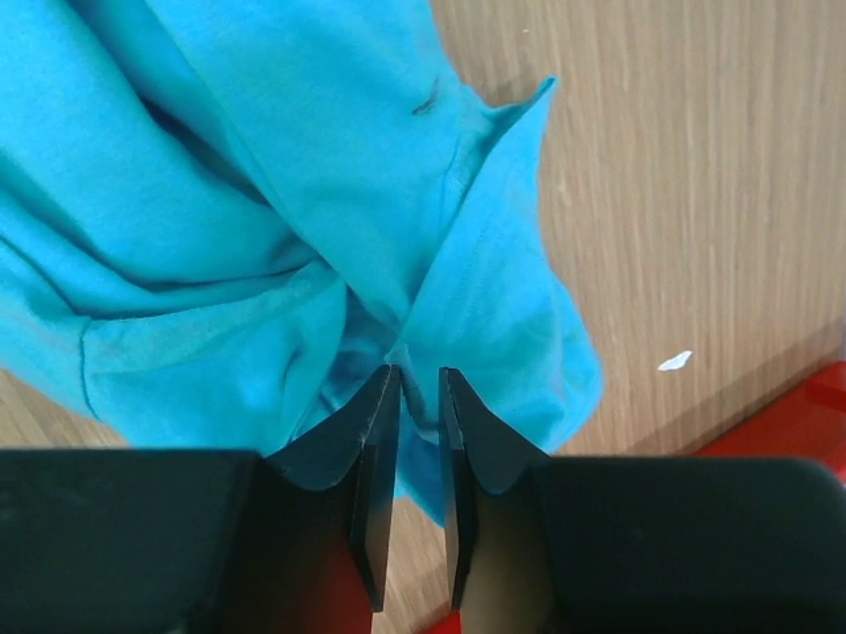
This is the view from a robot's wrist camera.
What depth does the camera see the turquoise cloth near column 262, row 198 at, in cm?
approximately 16.7 centimetres

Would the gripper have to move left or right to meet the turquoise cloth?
left

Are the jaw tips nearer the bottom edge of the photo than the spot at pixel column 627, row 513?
no

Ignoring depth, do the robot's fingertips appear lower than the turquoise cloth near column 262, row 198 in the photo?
yes

